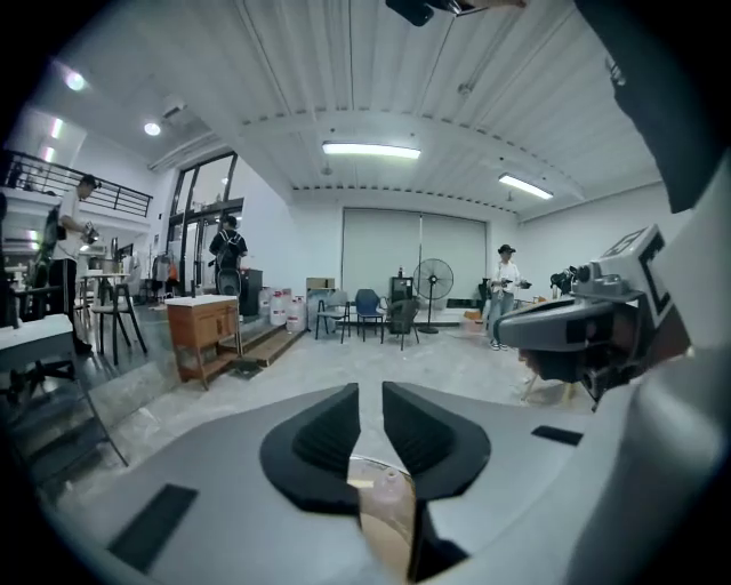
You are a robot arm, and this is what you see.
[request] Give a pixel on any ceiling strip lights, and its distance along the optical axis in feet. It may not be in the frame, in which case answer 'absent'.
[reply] (371,150), 6 ft
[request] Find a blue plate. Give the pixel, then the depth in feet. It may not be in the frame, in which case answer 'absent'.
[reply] absent
